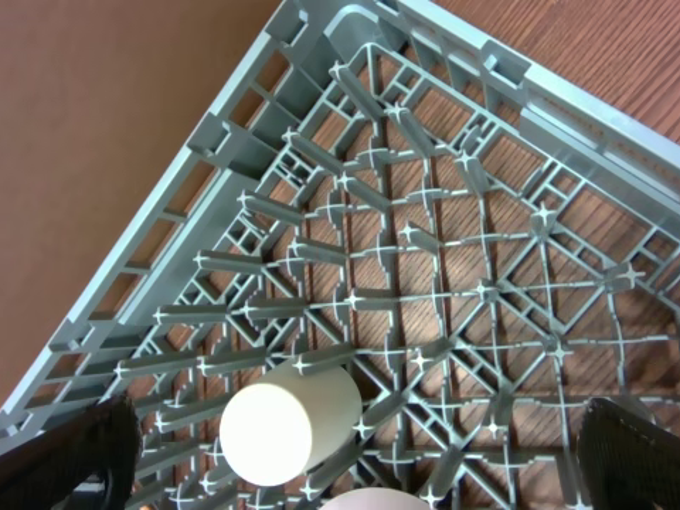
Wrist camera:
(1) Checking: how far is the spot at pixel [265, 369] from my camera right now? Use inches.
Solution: 15
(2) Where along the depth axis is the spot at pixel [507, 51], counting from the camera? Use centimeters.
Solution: 25
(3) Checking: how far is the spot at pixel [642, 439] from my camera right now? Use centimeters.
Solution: 7
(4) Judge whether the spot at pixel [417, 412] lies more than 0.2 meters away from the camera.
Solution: yes
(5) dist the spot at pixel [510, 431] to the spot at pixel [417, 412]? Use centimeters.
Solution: 7
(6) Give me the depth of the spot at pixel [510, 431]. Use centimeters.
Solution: 31
